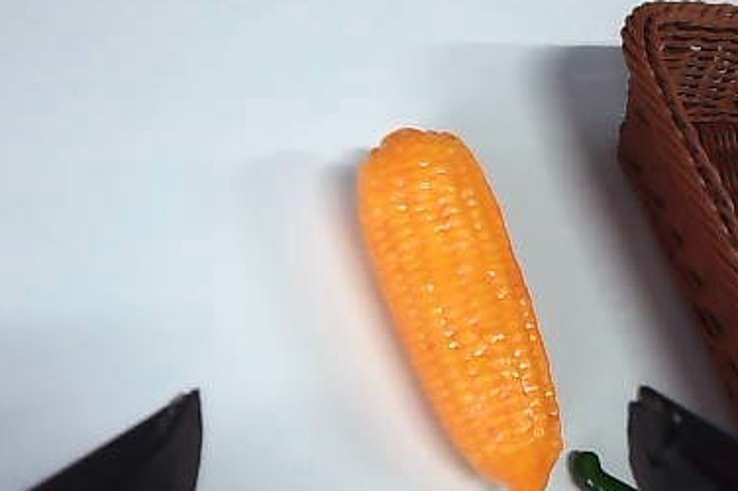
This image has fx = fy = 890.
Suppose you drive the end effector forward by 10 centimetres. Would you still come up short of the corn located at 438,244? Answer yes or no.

Yes.

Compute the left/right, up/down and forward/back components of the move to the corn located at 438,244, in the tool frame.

0.7 centimetres to the right, 3.7 centimetres down and 17.3 centimetres forward.

